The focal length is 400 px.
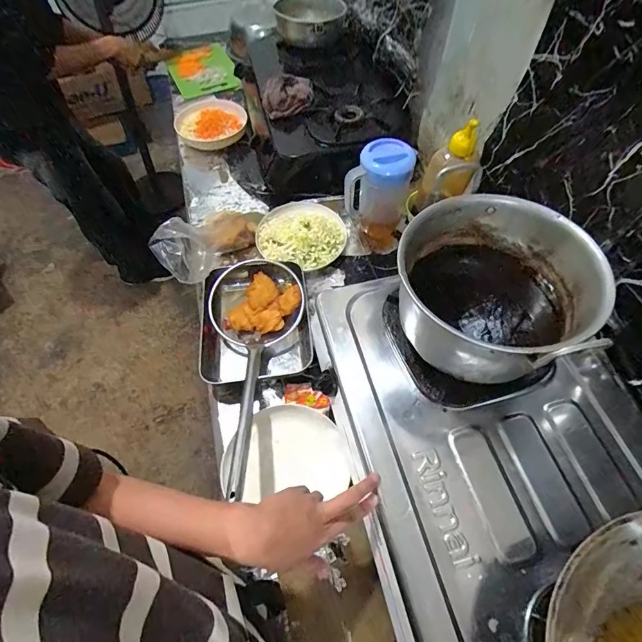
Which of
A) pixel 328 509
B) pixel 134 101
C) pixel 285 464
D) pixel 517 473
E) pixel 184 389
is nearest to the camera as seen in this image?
pixel 328 509

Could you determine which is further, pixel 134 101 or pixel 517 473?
pixel 134 101

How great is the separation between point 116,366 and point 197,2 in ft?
5.03

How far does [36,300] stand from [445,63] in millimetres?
1965

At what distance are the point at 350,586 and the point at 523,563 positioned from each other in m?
0.23

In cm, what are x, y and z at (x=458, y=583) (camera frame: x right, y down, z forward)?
(15.3, 29.1, 44.1)

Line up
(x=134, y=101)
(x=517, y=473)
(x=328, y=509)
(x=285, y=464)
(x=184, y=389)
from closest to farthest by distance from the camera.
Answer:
(x=328, y=509) → (x=517, y=473) → (x=285, y=464) → (x=184, y=389) → (x=134, y=101)

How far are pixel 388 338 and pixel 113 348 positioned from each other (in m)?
1.51

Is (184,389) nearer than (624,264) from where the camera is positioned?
No

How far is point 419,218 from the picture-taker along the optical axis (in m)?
0.51

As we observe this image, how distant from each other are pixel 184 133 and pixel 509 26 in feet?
2.87

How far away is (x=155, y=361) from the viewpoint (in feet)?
5.61

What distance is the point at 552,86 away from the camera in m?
0.60

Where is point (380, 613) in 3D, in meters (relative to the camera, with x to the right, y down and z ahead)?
(0.079, 0.387, 0.525)

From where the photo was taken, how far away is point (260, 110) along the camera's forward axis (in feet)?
3.38

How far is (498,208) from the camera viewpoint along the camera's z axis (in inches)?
21.11

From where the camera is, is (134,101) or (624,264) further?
(134,101)

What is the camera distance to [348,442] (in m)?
0.64

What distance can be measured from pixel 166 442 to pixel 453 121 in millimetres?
1435

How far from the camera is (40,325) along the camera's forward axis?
5.968 ft

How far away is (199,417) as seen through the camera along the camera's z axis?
158.0 centimetres

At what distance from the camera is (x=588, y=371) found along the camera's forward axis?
64.0cm

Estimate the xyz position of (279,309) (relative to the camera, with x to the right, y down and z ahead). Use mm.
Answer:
(-79, -23, 751)
